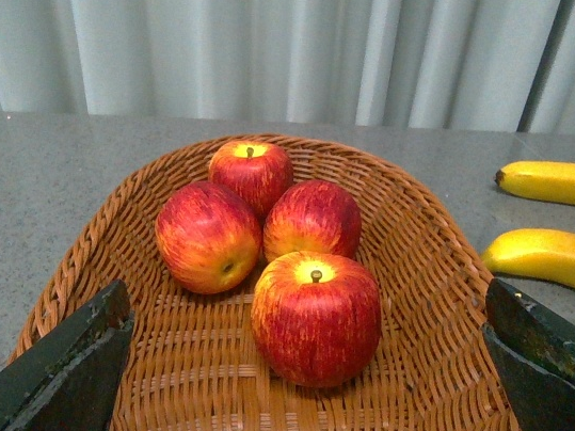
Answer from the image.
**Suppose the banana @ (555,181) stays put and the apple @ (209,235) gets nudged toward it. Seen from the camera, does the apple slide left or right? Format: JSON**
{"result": "right"}

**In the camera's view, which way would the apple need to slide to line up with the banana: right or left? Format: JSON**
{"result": "right"}

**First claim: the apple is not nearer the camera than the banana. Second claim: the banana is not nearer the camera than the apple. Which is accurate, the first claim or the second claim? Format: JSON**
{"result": "the second claim"}

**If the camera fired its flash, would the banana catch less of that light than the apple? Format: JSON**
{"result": "yes"}

